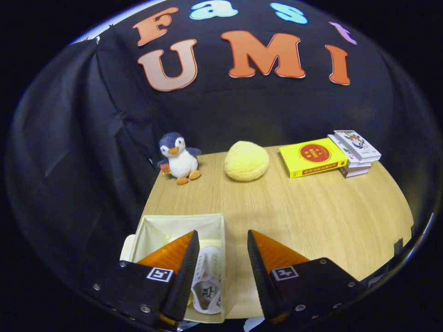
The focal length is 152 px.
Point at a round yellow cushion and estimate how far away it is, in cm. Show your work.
Pixel: (246, 160)
Opposite edges: (227, 154), (266, 171)
Size in the image = sqrt((266 - 227)^2 + (171 - 154)^2) = 43 px
Real size: about 15.2 cm
Depth = focal length * real size / size in the image = 152 * 15.2 / 43 = 53.7 cm
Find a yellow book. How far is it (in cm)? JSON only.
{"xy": [312, 157], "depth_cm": 51.3}
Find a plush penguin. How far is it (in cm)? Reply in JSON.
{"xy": [178, 158], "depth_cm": 55.3}
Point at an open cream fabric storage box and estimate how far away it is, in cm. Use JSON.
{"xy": [180, 230], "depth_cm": 32.0}
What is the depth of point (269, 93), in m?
0.57
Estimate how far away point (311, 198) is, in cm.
43.6
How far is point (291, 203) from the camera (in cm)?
44.1
